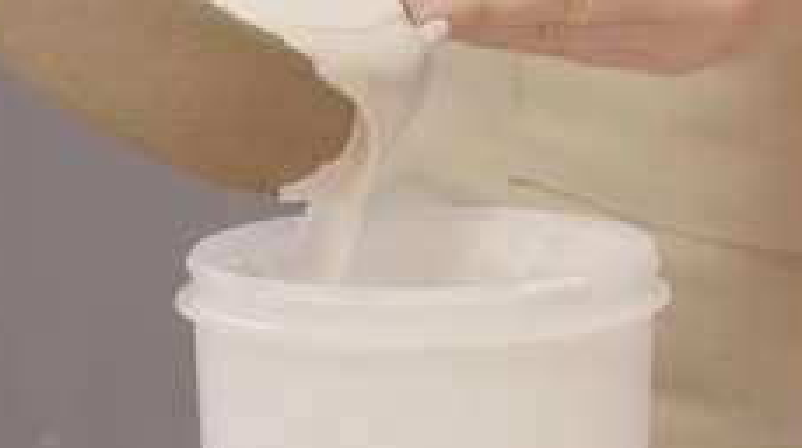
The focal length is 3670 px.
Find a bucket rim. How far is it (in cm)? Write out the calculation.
Location: (439, 299)
Edges: (176, 295), (667, 285)
Span in pixels = sqrt((667 - 176)^2 + (295 - 285)^2) = 491 px
Real span ≈ 16.0 cm
Depth = focal length * real span / span in pixels = 3670 * 16.0 / 491 = 119.6 cm
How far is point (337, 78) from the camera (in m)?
1.182
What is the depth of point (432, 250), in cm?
128.4
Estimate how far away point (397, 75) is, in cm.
120.7
